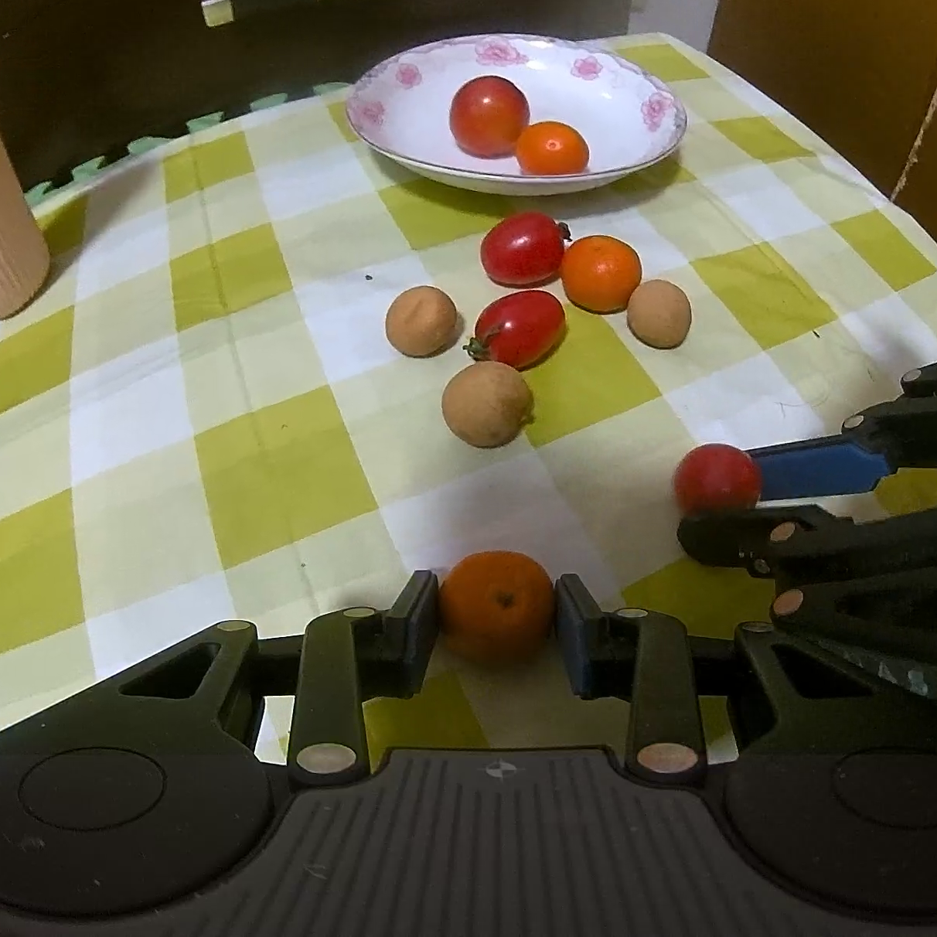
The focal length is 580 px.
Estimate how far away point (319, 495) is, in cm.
18.6
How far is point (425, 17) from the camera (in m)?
0.323
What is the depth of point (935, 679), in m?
0.068
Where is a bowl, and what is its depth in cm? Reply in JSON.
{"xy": [628, 118], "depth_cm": 29.6}
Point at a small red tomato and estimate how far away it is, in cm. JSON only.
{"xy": [521, 328], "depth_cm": 20.4}
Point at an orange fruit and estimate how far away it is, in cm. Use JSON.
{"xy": [495, 603], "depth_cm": 14.1}
